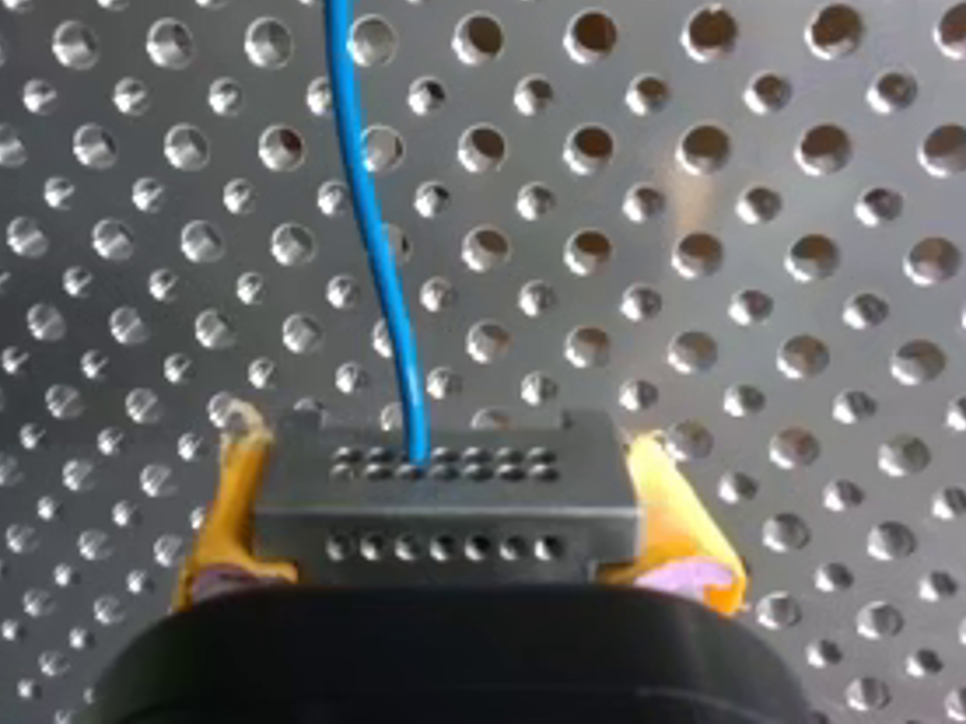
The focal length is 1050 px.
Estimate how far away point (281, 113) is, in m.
0.203
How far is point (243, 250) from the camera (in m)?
0.217
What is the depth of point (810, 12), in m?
0.176
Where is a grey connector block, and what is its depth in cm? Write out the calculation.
Pixel: (512, 512)
Edges: (257, 498), (635, 498)
Apparent span = 635 - 257 = 378 px
Real span ≈ 4.2 cm
Depth = focal length × real span / apparent span = 1050 × 4.2 / 378 = 11.7 cm
